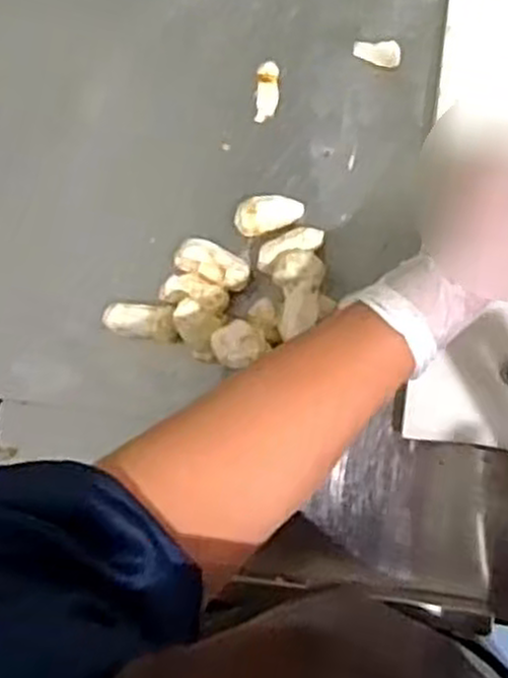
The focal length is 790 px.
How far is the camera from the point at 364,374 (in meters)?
0.381

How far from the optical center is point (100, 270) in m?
0.546

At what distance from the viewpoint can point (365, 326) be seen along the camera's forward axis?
388 mm

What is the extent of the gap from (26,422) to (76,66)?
0.235 metres

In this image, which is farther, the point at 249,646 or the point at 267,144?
the point at 267,144

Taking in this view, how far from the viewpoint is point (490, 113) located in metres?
0.481

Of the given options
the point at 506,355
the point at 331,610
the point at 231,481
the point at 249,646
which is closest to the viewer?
the point at 249,646

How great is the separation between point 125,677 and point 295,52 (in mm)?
397

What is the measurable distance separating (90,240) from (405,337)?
252 millimetres

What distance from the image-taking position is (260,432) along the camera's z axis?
1.198ft

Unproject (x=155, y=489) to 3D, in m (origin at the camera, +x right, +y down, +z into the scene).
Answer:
(-0.036, 0.055, 0.340)

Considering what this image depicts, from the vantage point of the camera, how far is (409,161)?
0.505m

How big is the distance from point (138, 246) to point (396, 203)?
17.3 centimetres

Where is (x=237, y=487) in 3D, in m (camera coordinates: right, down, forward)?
(-0.005, 0.059, 0.358)

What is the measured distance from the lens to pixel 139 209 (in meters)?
0.539

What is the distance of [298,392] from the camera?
37.5cm

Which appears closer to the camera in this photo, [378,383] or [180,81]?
[378,383]

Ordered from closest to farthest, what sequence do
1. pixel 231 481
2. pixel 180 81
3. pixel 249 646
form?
1. pixel 249 646
2. pixel 231 481
3. pixel 180 81

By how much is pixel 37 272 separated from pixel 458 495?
302 millimetres

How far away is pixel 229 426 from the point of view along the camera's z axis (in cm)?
36.2

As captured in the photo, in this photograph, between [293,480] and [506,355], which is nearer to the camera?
[293,480]

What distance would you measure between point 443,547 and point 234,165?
0.272m

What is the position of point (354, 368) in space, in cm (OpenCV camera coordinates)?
(4.8, 1.3, 38.0)
